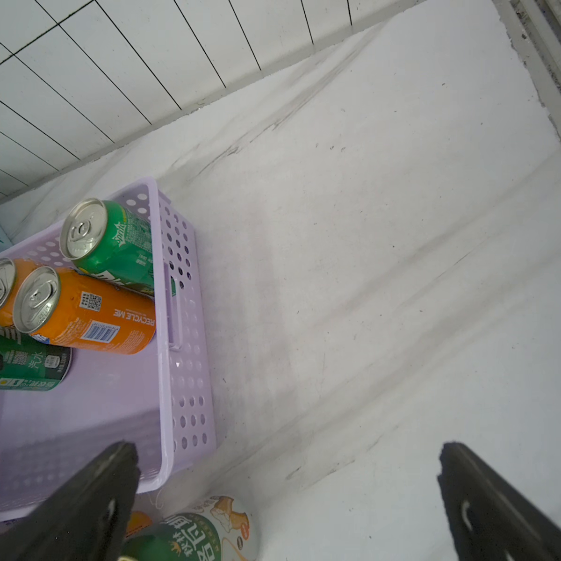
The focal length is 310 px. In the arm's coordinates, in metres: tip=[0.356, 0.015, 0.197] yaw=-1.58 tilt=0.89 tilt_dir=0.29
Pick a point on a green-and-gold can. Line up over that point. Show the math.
Green-and-gold can: pixel (214, 532)
Going straight down, the gripper lands at: (365, 430)
Gap right in the picture: about -0.103 m
Gap up in the picture: about -0.063 m
Picture right, in the arm's axes = (cos(yaw), sin(yaw)) = (cos(-1.58), sin(-1.58)) = (-0.009, -1.000)
Picture up, in the arm's axes = (-sin(yaw), cos(yaw)) = (1.000, -0.009)
Move = gap right * picture right + gap up * picture up = -0.103 * (-0.009, -1.000) + (-0.063) * (1.000, -0.009) = (-0.062, 0.104) m
New position = tip + move = (0.356, 0.015) + (-0.062, 0.104) = (0.294, 0.119) m
Distance to move = sqrt((-0.062)^2 + 0.104^2) = 0.121 m
Lined up already (within 0.02 m)? 0.121 >= 0.02, so no
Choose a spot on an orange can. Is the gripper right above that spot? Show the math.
Orange can: pixel (74, 310)
Going straight down, the gripper lands at: (365, 430)
Gap right in the picture: about -0.222 m
Gap up in the picture: about 0.085 m
Picture right, in the arm's axes = (cos(yaw), sin(yaw)) = (cos(-1.58), sin(-1.58)) = (-0.009, -1.000)
Picture up, in the arm's axes = (-sin(yaw), cos(yaw)) = (1.000, -0.009)
Move = gap right * picture right + gap up * picture up = -0.222 * (-0.009, -1.000) + 0.085 * (1.000, -0.009) = (0.087, 0.221) m
New position = tip + move = (0.356, 0.015) + (0.087, 0.221) = (0.443, 0.236) m
Distance to move = sqrt(0.087^2 + 0.221^2) = 0.238 m
Lined up (within 0.02 m)? 0.238 >= 0.02, so no
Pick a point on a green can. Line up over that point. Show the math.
Green can: pixel (105, 234)
Going straight down, the gripper lands at: (365, 430)
Gap right in the picture: about -0.189 m
Gap up in the picture: about 0.140 m
Picture right, in the arm's axes = (cos(yaw), sin(yaw)) = (cos(-1.58), sin(-1.58)) = (-0.009, -1.000)
Picture up, in the arm's axes = (-sin(yaw), cos(yaw)) = (1.000, -0.009)
Move = gap right * picture right + gap up * picture up = -0.189 * (-0.009, -1.000) + 0.140 * (1.000, -0.009) = (0.142, 0.188) m
New position = tip + move = (0.356, 0.015) + (0.142, 0.188) = (0.498, 0.203) m
Distance to move = sqrt(0.142^2 + 0.188^2) = 0.236 m
Lined up already (within 0.02 m)? 0.236 >= 0.02, so no
